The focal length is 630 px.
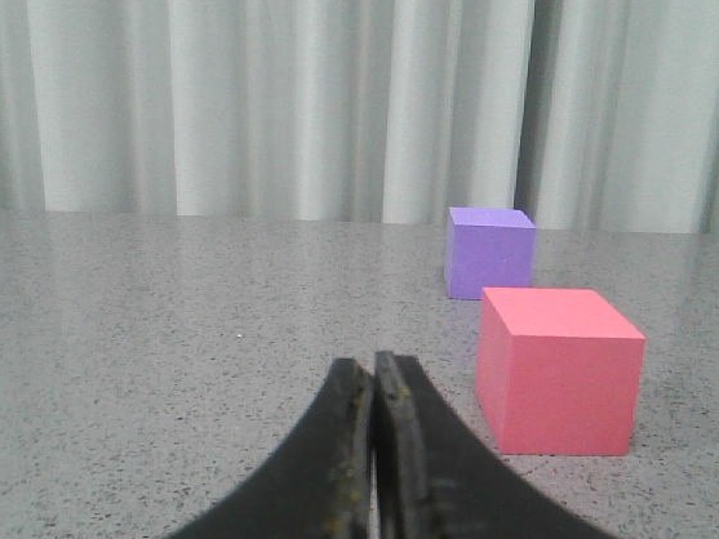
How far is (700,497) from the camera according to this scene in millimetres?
269

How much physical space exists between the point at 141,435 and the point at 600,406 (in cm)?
21.2

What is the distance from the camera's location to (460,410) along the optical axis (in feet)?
1.081

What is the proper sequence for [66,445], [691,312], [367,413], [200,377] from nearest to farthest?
1. [367,413]
2. [66,445]
3. [200,377]
4. [691,312]

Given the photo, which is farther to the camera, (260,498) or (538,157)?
(538,157)

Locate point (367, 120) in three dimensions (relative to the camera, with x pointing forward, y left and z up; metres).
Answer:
(0.711, -0.009, 0.168)

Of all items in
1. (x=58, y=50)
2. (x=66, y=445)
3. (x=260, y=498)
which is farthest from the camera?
(x=58, y=50)

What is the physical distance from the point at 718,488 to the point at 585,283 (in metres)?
0.271

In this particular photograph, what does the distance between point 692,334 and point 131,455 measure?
363 mm

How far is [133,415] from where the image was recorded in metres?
0.318

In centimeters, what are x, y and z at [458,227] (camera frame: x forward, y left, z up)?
(46.8, -7.4, 3.1)

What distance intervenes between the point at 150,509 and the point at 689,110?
660 mm

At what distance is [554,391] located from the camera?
28.5 cm

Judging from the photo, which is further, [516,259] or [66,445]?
[516,259]

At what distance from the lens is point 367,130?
2.345ft

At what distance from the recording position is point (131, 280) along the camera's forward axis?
19.84 inches

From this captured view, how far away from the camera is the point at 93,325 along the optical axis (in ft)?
1.381

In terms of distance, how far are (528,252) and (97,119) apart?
1.626 ft

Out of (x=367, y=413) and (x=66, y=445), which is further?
(x=66, y=445)

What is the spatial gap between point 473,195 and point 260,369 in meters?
0.422

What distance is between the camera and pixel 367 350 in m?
0.395

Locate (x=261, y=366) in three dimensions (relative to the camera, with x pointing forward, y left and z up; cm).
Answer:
(37.0, 5.7, -5.6)

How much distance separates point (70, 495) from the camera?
0.854 feet
